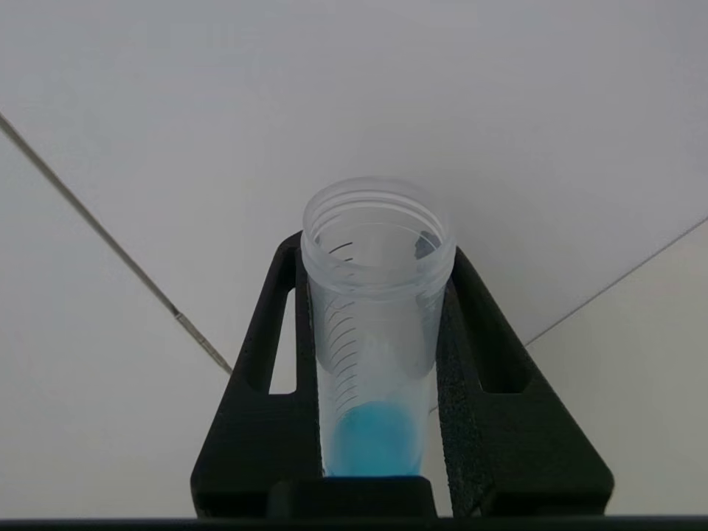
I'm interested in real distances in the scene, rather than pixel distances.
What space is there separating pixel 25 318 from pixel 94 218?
6.5 cm

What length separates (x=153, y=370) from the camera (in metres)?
0.272

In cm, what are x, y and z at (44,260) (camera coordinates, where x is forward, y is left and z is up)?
(21.9, 14.8, 0.2)

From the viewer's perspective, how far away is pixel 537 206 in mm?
324

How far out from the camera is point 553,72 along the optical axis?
0.277m

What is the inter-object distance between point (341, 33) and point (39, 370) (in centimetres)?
23.3

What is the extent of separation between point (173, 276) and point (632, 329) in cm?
34.7

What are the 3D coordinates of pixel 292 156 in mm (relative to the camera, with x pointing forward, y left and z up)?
(243, 32, 56)

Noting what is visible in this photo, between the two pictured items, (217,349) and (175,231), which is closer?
(175,231)

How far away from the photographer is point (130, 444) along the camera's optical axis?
292mm

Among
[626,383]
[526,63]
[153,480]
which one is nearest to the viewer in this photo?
[526,63]

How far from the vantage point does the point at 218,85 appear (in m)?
0.213

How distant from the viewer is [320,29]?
0.219 meters

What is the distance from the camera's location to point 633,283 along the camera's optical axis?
0.413m

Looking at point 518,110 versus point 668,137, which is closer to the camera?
point 518,110

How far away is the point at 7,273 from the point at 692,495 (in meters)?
0.394

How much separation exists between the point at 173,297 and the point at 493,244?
20.7 centimetres

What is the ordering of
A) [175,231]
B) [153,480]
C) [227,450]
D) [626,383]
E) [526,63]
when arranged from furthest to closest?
[626,383], [153,480], [526,63], [175,231], [227,450]

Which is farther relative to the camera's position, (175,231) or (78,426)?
(78,426)

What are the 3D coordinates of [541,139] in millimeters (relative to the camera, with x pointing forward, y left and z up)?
(298, -115, 78)

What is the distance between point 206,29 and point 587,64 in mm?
217

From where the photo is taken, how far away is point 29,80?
185 millimetres

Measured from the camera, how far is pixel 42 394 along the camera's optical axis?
0.253 meters
